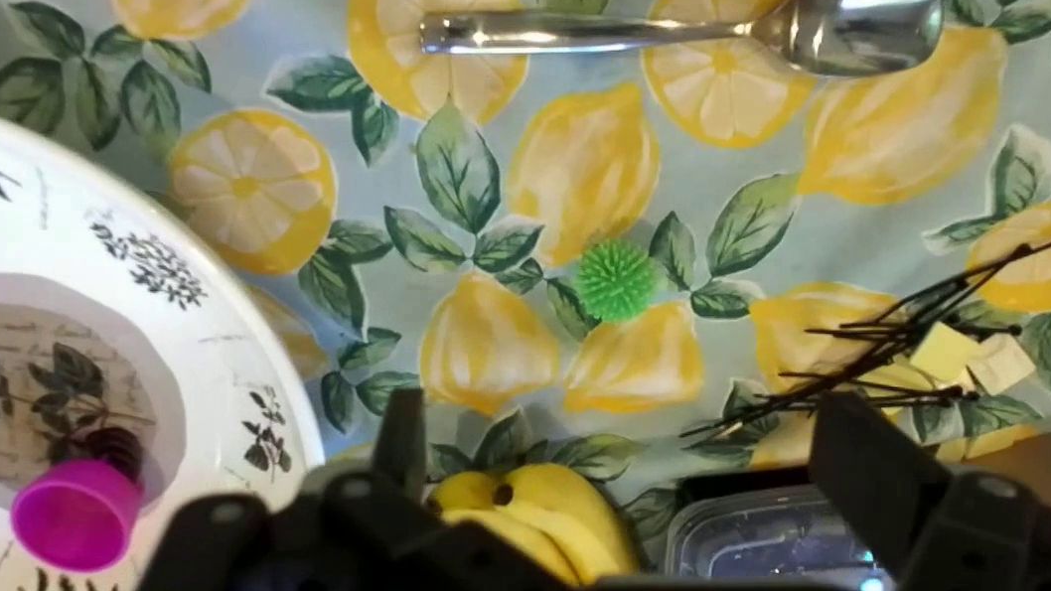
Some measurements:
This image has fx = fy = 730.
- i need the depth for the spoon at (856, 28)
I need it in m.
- 0.288 meters from the camera.
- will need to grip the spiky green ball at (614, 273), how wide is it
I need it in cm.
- Probably around 3.8 centimeters.
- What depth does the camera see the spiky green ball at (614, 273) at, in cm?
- That's 35.2 centimeters.
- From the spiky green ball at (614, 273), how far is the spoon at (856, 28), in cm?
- Looks like 14.0 centimeters.
